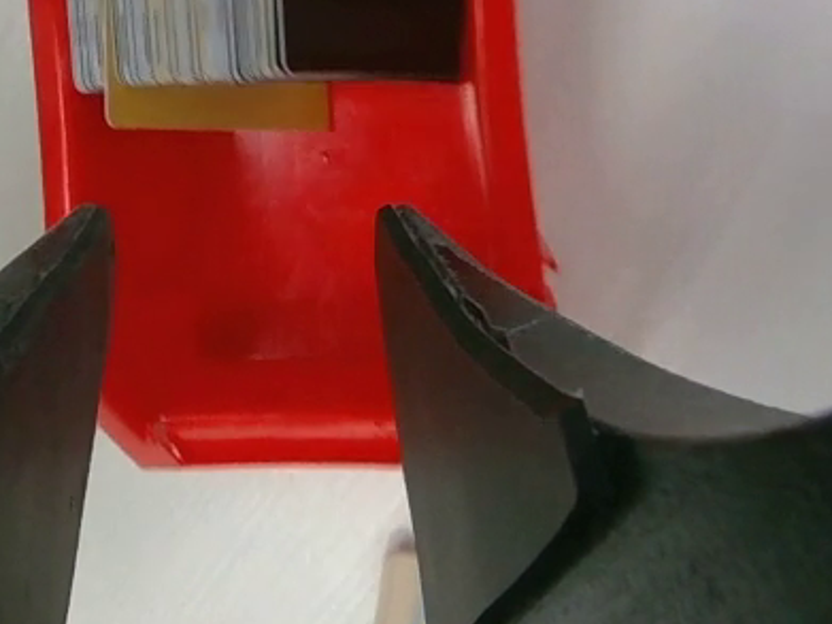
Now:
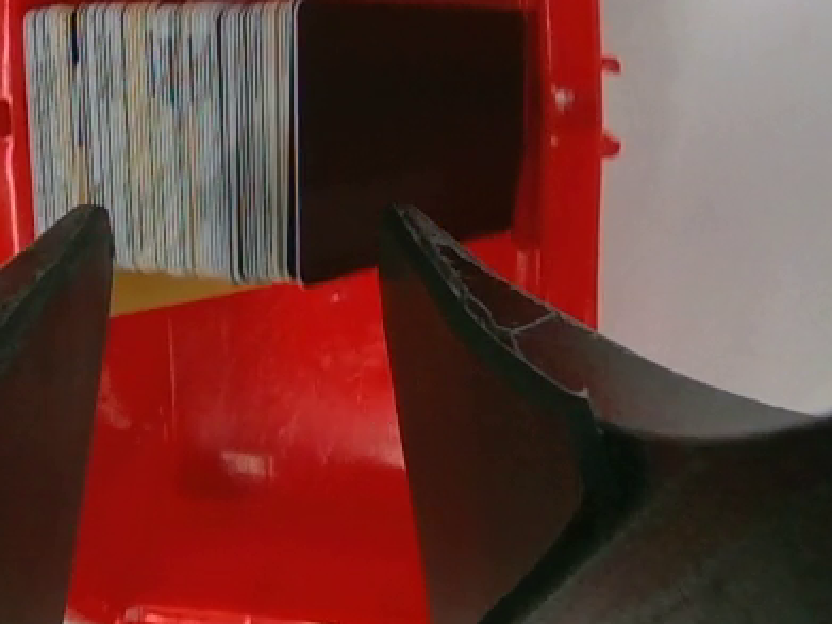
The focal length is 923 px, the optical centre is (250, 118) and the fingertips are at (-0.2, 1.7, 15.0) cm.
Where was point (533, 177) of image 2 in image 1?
out of view
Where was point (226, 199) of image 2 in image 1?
[225, 15]
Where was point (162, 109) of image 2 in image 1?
out of view
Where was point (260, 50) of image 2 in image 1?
out of view
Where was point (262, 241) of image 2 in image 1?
[255, 47]
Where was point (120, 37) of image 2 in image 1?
out of view
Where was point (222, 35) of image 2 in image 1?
out of view
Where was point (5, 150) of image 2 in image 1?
out of view
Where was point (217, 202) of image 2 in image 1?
[218, 17]
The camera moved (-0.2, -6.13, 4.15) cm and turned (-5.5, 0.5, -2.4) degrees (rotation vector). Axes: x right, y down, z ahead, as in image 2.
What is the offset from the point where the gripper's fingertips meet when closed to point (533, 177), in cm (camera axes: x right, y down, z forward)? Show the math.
In image 1: out of view, so can't triangulate
Estimated depth ≈ 16.3 cm
Right of the camera = (x - centre x) · depth / focal length = (533 - 250) · 16.3 / 923 = 5.0 cm
Down from the camera = (y - centre y) · depth / focal length = (177 - 118) · 16.3 / 923 = 1.0 cm
From the fingertips = (right, down, depth) - fingertips = (5.0, 1.0, 16.3) - (-0.2, 1.7, 15.0) = (5.2, -0.7, 1.3) cm
Between the fingers? no
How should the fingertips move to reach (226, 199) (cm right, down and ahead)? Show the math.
In image 1: (225, 15)
Lens distortion: small
Without the rotation = (225, 15) rotated by (5.5, -0.5, 2.4) degrees = (223, -77)
Parallax in y = -77 - 199 = -276 px
Pixels from centre = -77 - 118 = -195 px
Depth = (focal length · move down - pixels from centre · move ahead) / parallax = (923 · (-6.13) - (-195) · 4.15) / (-276) = (-5657.99 - (-809.25)) / (-276) = -4848.74 / (-276) = 17.6 cm
Right of the camera = (x - centre x) · depth / focal length = (226 - 250) · 17.6 / 923 = -0.5 cm
Down from the camera = (y - centre y) · depth / focal length = (199 - 118) · 17.6 / 923 = 1.5 cm
From the fingertips = (right, down, depth) - fingertips = (-0.5, 1.5, 17.6) - (-0.2, 1.7, 15.0) = (-0.3, -0.2, 2.6) cm
Between the fingers? no
